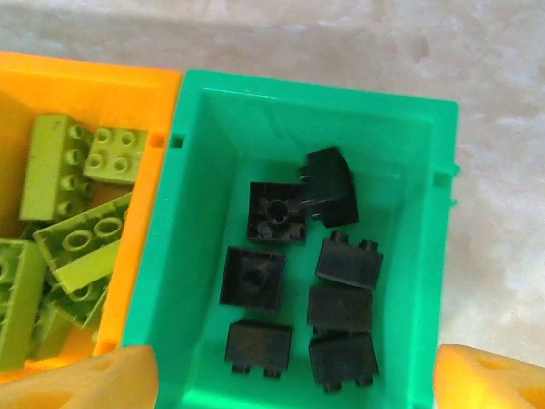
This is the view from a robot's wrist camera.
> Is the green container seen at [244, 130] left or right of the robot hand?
For the green container seen at [244, 130], it's left.
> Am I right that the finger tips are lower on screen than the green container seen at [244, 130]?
Yes.
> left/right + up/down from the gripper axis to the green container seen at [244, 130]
The alignment correction needed for the green container seen at [244, 130] in the gripper's own frame is 2.6 centimeters left and 2.5 centimeters up.
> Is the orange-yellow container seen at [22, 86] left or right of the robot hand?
For the orange-yellow container seen at [22, 86], it's left.
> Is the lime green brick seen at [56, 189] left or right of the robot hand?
For the lime green brick seen at [56, 189], it's left.
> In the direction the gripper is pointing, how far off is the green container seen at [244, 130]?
It's 13.6 centimeters.
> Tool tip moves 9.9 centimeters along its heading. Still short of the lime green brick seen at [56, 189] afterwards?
Yes.
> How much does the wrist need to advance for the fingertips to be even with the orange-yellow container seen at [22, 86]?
13.7 centimeters forward.
